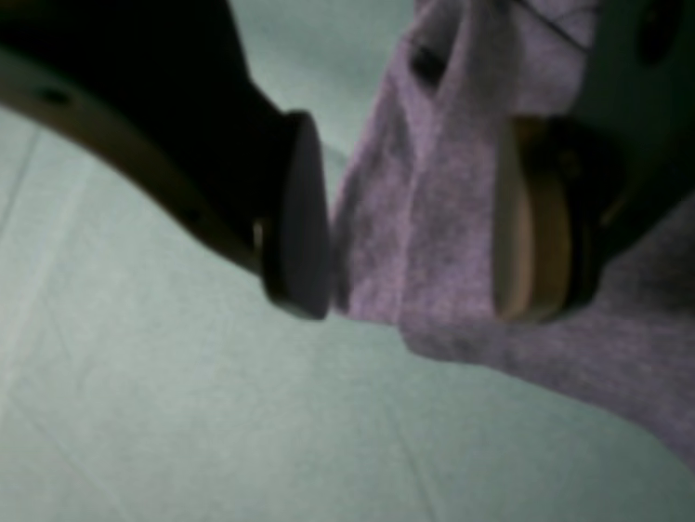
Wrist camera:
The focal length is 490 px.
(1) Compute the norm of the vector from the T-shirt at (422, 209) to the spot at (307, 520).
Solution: 16.9 cm
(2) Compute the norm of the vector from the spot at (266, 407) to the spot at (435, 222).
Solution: 14.6 cm
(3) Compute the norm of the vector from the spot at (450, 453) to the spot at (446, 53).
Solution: 17.0 cm
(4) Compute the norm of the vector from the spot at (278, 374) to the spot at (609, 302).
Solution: 17.0 cm
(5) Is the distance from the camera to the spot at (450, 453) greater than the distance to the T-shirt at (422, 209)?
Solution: yes
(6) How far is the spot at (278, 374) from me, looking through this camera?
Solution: 26.0 cm
